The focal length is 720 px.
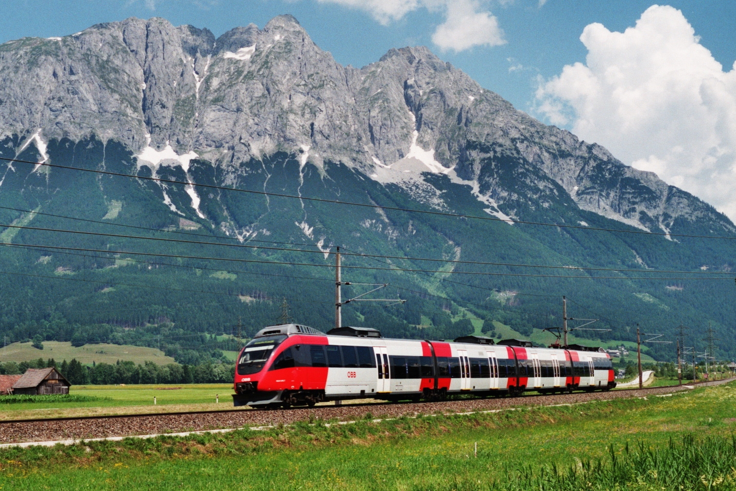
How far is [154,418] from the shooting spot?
35.0m

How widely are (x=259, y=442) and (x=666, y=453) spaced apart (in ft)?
60.6

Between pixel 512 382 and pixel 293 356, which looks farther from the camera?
pixel 512 382

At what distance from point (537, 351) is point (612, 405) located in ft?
30.4

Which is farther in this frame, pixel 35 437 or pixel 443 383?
pixel 443 383

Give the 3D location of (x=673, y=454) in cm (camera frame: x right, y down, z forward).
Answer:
(947, 650, 2235)

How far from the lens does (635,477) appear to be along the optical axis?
2010cm

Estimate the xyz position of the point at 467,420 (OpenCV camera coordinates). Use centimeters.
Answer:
(645, 1140, 4672)

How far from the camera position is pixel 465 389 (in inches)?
2344

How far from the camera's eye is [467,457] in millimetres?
30625

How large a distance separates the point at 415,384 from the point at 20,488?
1347 inches

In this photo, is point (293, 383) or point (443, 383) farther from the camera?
point (443, 383)

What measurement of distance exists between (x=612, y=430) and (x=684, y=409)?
22.3 meters

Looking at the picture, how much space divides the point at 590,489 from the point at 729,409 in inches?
1840

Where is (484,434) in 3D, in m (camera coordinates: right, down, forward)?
(7.19, 11.63, 44.29)

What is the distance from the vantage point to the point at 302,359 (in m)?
44.5

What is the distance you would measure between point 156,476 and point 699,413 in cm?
4506

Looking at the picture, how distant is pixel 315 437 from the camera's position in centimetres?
3679

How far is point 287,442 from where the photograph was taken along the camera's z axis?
35.0 metres

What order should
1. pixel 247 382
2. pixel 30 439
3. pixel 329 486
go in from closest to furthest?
1. pixel 329 486
2. pixel 30 439
3. pixel 247 382

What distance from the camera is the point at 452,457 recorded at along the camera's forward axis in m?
31.0

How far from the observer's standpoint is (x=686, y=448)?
23026 millimetres

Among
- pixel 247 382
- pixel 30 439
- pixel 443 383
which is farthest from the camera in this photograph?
pixel 443 383
